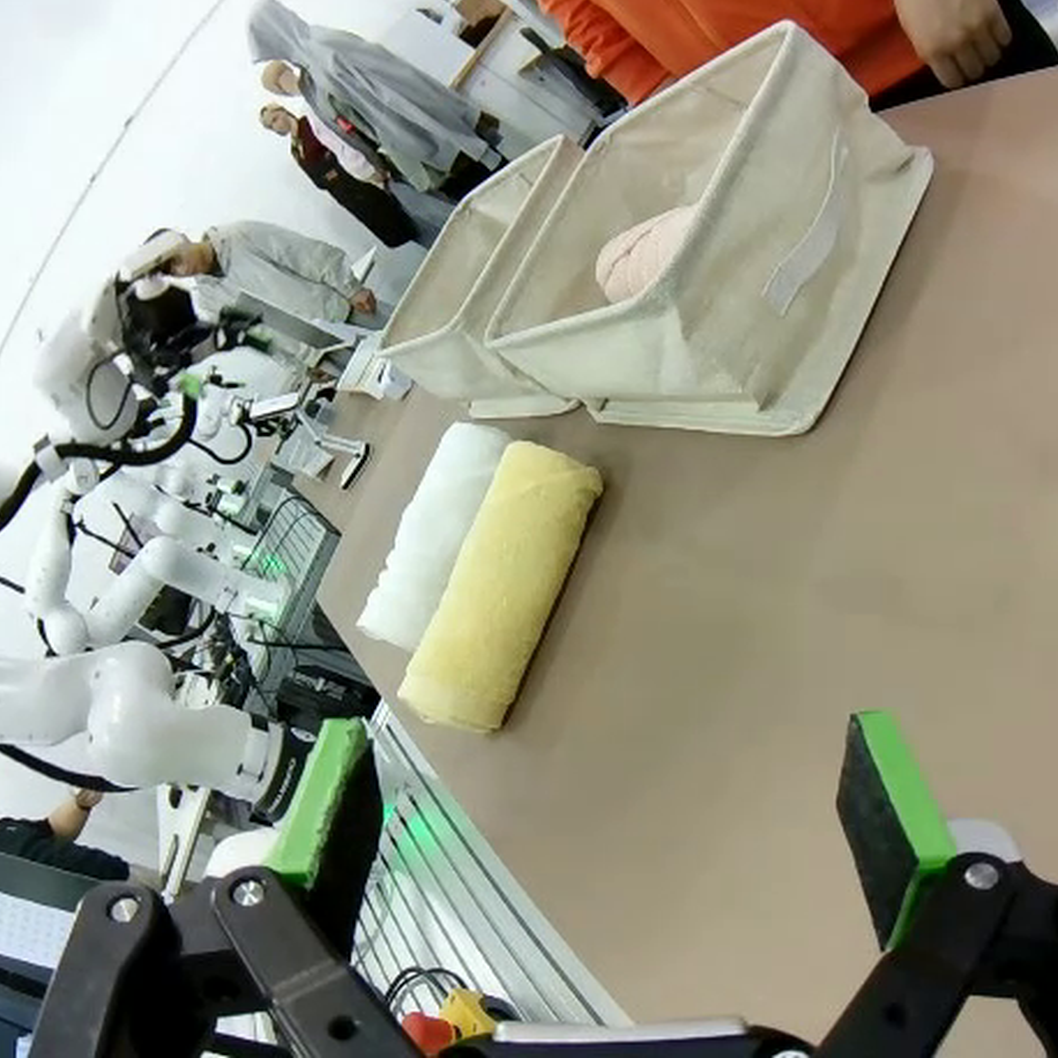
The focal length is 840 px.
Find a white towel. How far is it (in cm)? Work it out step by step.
Pixel: (421, 532)
Edge pixels: (383, 642), (479, 426)
Size in pixels = √((479 - 383)² + (642 - 426)²) = 236 px
Real size ≈ 20.3 cm
Distance from the camera = focal length × real size / size in pixels = 840 × 20.3 / 236 = 72.3 cm
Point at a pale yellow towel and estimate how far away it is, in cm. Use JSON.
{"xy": [504, 587], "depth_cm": 57.5}
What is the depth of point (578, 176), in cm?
65.7
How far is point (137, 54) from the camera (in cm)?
414.1
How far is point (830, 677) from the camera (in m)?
0.381
